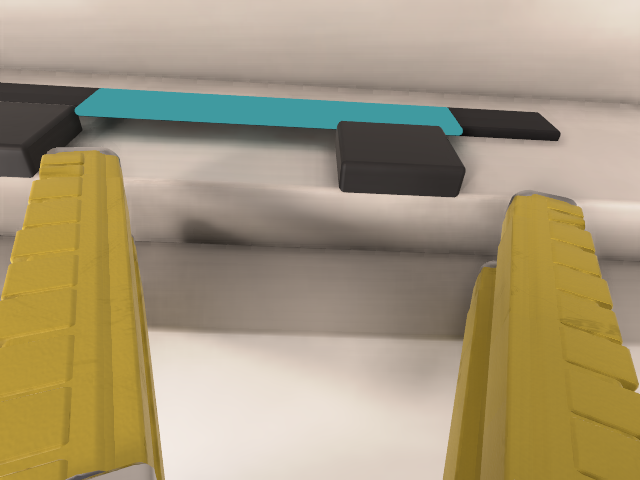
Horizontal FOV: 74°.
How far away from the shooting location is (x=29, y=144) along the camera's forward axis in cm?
16.3

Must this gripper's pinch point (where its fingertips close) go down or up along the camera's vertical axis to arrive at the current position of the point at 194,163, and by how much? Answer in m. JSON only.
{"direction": "up", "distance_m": 0.027}

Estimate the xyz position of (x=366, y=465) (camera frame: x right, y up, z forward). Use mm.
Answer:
(23, -112, 211)

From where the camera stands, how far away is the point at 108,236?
0.312 ft

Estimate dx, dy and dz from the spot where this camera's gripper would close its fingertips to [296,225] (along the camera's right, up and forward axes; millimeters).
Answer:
(-9, 1, 36)

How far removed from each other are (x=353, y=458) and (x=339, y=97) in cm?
20.0

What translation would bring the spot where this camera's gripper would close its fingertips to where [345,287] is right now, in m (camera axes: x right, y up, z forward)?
(0.012, -0.025, 0.023)

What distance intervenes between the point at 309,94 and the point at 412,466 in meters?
0.21

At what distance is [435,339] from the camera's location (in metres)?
0.15

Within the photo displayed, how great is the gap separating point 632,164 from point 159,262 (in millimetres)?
226

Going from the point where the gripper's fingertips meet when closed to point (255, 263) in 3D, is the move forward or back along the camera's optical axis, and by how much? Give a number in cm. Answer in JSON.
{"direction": "forward", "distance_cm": 3.1}

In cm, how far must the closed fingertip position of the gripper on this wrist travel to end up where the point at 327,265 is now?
3.7

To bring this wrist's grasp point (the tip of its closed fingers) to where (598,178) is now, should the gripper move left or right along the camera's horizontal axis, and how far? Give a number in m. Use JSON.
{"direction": "right", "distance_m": 0.128}

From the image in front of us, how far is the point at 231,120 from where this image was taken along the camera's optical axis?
0.640 feet

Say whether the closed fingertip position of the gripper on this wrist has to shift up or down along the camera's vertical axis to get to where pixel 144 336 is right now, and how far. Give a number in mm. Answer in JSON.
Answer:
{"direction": "down", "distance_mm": 31}

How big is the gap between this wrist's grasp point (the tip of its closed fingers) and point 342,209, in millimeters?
33

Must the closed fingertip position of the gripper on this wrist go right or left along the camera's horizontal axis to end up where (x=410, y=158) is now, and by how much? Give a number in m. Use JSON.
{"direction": "right", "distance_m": 0.038}

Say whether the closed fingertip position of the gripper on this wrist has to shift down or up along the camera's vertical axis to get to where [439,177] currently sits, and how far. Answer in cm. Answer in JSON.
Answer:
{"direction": "up", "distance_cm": 1.9}

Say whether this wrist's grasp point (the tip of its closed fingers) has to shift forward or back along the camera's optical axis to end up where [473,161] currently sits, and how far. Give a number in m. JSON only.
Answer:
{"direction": "forward", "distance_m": 0.052}

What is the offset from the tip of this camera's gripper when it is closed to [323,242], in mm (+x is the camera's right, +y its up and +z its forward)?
(3, -7, 41)
